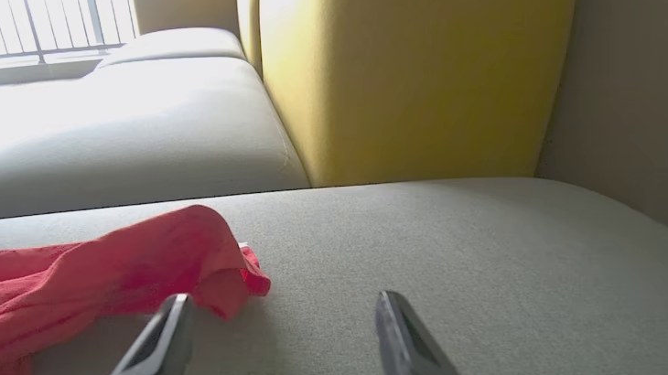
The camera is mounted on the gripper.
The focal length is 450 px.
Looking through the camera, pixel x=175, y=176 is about 62.2 cm away.
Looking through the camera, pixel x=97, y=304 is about 23.2 cm away.
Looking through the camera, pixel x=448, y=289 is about 31.5 cm away.
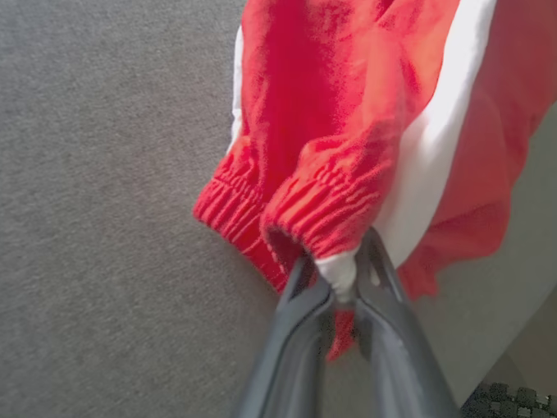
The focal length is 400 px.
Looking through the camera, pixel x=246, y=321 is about 14.9 cm away.
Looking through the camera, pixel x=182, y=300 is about 14.2 cm away.
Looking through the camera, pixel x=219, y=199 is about 13.4 cm away.
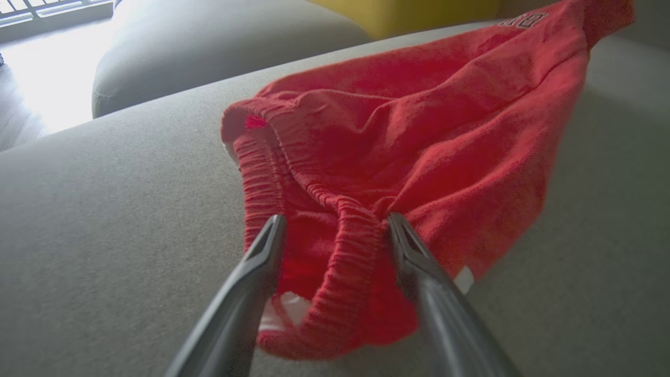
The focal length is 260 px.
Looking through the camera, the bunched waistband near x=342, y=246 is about 8.9 cm away.
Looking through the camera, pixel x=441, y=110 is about 13.3 cm away.
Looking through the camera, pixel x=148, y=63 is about 44.3 cm away.
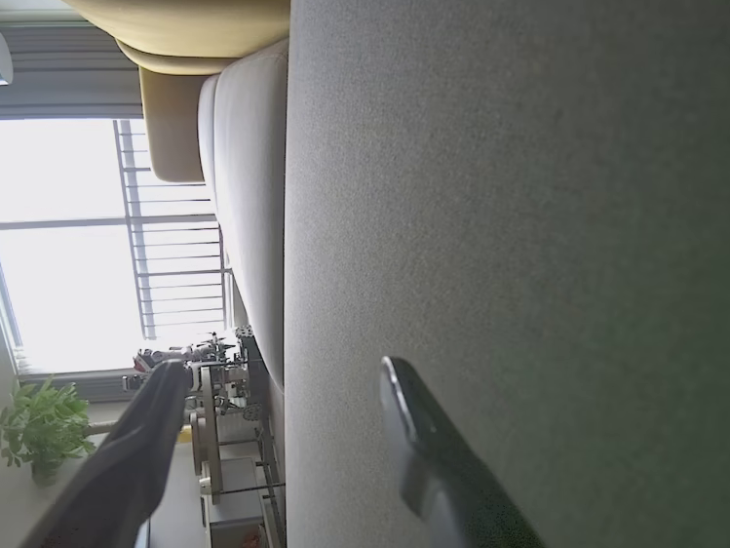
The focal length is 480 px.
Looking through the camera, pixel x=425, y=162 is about 19.8 cm away.
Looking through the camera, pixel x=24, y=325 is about 319.6 cm away.
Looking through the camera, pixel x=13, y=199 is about 288.5 cm away.
